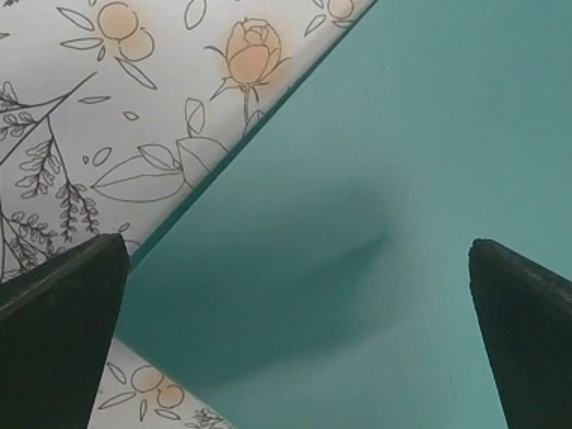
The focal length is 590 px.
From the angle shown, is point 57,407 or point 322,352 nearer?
point 57,407

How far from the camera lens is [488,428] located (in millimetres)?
205

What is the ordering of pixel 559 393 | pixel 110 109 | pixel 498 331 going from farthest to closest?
1. pixel 110 109
2. pixel 498 331
3. pixel 559 393

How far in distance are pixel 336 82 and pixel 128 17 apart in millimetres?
61

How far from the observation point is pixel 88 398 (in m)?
0.129

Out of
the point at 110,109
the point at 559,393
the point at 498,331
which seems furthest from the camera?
the point at 110,109

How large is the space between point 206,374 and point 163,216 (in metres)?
0.050

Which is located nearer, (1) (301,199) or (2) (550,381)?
(2) (550,381)

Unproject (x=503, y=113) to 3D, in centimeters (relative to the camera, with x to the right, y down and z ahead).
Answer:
(6.8, -3.2, 18.2)

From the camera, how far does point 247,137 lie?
17.5 centimetres

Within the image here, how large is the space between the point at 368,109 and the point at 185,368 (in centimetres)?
9.4

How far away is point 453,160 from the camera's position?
181 mm

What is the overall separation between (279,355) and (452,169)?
0.078 m

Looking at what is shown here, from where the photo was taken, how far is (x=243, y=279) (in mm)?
176

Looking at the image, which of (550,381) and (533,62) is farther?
(533,62)

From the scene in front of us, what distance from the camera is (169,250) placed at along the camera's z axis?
6.76 inches

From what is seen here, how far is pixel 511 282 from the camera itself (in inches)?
4.75

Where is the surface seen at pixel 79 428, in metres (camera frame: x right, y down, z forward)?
(-0.043, 0.044, 0.125)

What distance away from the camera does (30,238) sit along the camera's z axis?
170 millimetres

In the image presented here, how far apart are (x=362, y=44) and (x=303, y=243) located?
61mm

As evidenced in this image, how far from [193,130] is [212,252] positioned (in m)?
0.036

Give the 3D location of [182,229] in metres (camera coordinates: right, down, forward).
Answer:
(-0.030, 0.004, 0.171)

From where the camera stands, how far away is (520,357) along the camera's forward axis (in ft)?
0.380
